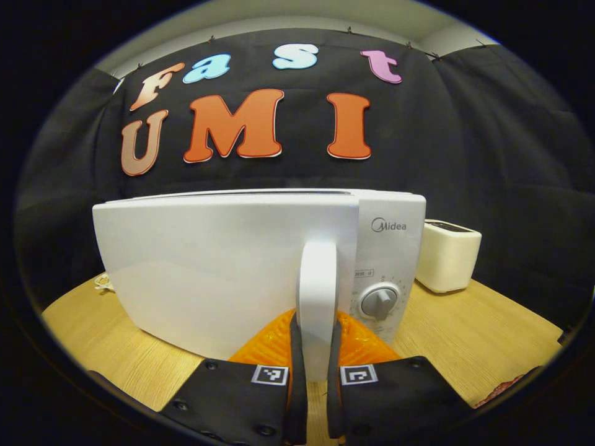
Could you estimate how far the upright white door handle at <317, 279> is from the camera (millimetres)? Return JSON. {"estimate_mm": 101}
how far away is the toaster at <447, 254> from the camera in this shot
[millimetres] Return JSON. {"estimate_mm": 327}
distance camera the point at <246, 214>
[millimetres] Return JSON. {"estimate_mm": 124}
The white microwave at <223, 260> and the control dial at <379, 303>: which one is nearer to the camera? Return JSON. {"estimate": "white microwave"}
Depth estimate for the point at <281, 148>, please. [millimetres] Return JSON. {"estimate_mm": 618}
how far away is the point at <173, 106> from the camera in this shot
[millimetres] Return JSON. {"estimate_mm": 565}
What is the distance between the camera and the point at <185, 319> (millimetres)? Return JSON. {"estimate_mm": 157}
Distance of the toaster at <447, 254> relative to the upright white door handle at <317, 279> (millimetres)? Return JSON. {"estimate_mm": 382}
